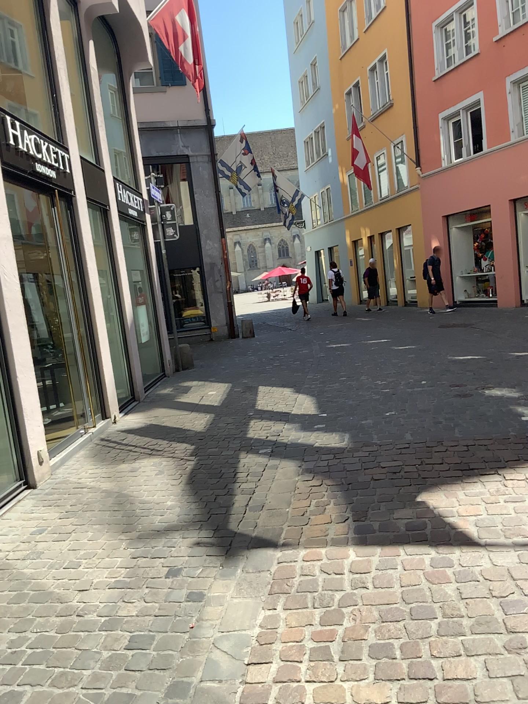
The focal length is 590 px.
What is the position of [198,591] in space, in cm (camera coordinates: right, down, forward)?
(-29, 105, 257)

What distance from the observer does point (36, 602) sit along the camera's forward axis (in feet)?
8.48

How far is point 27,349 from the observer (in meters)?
4.28

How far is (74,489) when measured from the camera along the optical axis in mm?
4078

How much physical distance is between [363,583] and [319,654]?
0.47 meters

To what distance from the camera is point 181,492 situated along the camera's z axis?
3.82m

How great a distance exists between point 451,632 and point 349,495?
4.51 feet

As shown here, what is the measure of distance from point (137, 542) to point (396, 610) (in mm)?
1480

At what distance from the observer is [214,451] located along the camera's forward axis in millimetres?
4648

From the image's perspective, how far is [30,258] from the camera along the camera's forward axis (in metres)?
4.84

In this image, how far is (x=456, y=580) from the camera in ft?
7.74

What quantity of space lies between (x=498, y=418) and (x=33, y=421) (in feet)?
11.3

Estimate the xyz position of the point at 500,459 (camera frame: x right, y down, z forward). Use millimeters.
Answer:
(1447, 672, 3609)

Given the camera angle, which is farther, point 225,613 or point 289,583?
point 289,583

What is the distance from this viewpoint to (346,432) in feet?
15.5

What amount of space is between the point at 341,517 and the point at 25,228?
3.47 m

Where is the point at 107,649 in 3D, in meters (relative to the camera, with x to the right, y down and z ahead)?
(-0.59, 1.12, 2.21)

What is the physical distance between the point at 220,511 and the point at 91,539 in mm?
731

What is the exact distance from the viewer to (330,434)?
4715 mm
